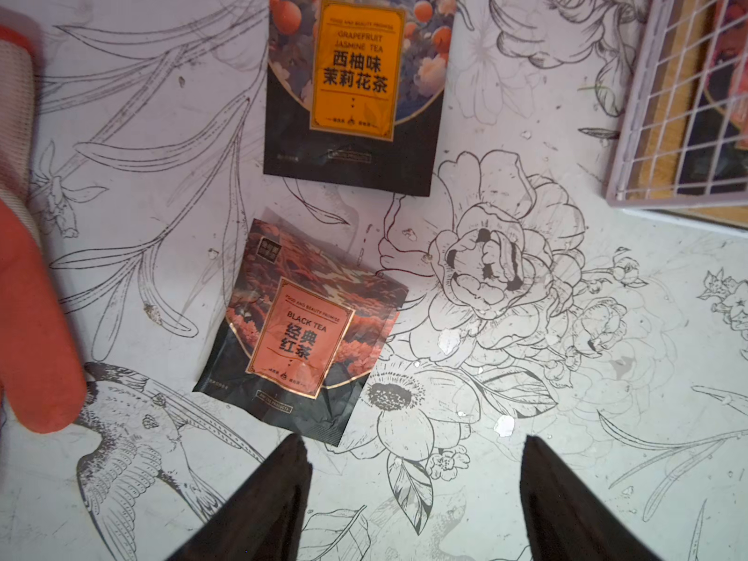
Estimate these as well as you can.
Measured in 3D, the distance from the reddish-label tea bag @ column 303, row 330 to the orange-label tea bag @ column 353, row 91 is 4.1 in.
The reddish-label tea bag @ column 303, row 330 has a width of 2.9 in.
